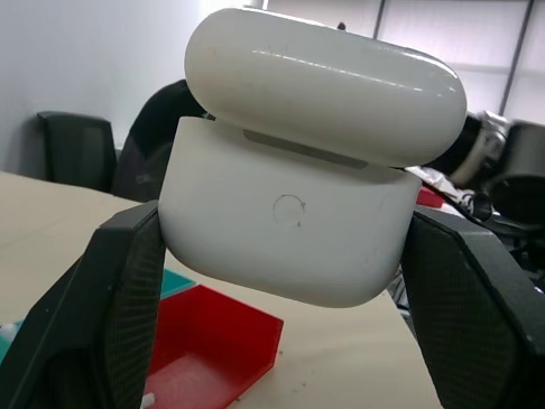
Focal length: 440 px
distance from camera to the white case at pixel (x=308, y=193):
0.09 metres
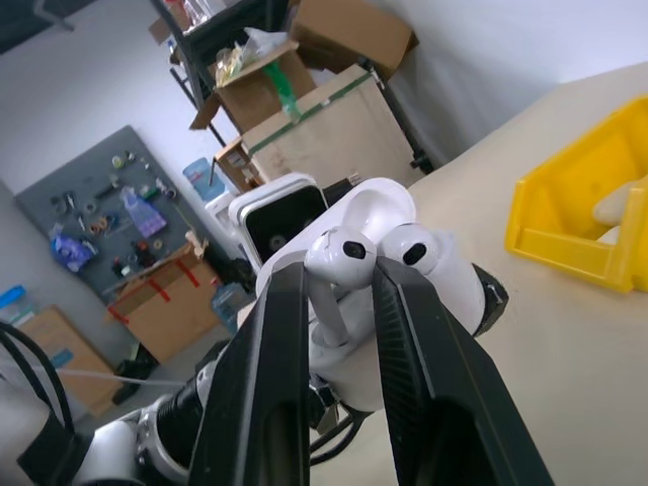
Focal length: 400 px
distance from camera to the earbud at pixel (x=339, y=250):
0.10 metres
